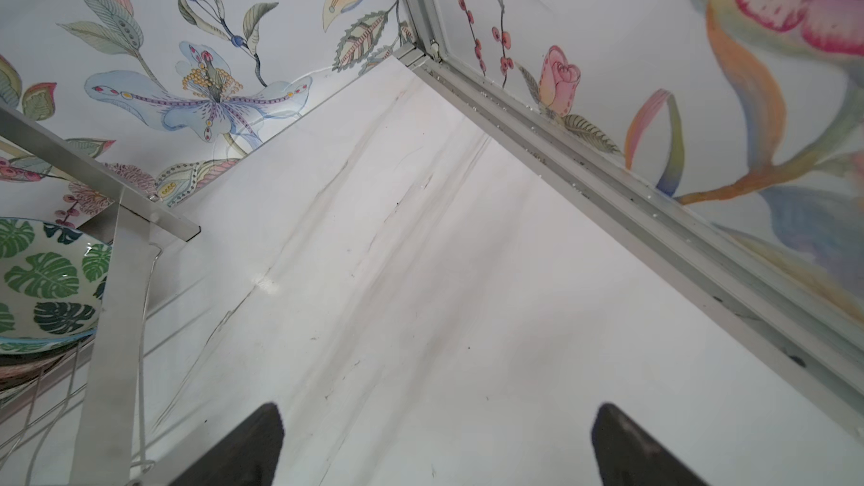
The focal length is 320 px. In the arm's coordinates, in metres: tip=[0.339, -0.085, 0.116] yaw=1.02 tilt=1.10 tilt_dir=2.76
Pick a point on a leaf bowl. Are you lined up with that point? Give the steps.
Leaf bowl: pixel (63, 258)
Where the gripper would land if lowered vertically: (496, 451)
Offset right in the image ≈ -0.376 m
Offset up in the image ≈ 0.140 m
Image right, in the arm's axes = (cos(yaw), sin(yaw)) = (cos(1.02), sin(1.02)) = (0.523, 0.852)
Image up, in the arm's axes = (-sin(yaw), cos(yaw)) = (-0.852, 0.523)
Move = offset right × image right + offset up × image up = -0.376 × (0.523, 0.852) + 0.140 × (-0.852, 0.523) = (-0.316, -0.247) m
Target = tip + move = (0.339, -0.085) + (-0.316, -0.247) = (0.023, -0.332) m
Distance to move = √((-0.316)² + (-0.247)²) = 0.401 m
Lined up (within 0.02 m)? 0.401 ≥ 0.02, so no
